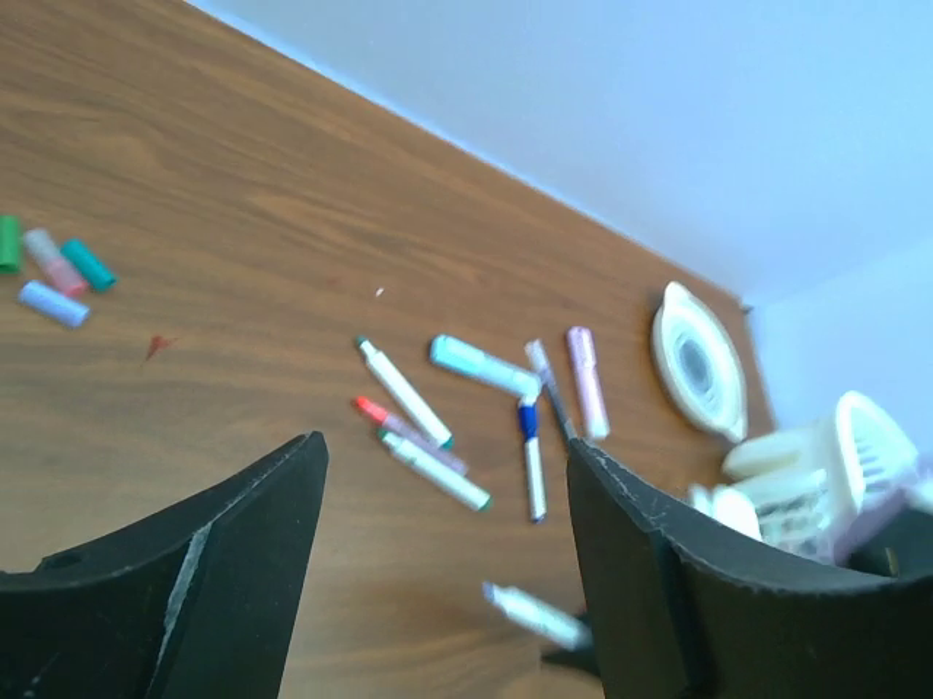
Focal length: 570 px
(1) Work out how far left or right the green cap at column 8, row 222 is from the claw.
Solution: 24.4 centimetres to the left
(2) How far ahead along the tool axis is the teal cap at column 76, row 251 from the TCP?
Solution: 17.7 centimetres
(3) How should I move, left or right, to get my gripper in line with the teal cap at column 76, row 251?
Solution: left
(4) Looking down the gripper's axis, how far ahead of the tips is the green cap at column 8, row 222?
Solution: 17.7 centimetres
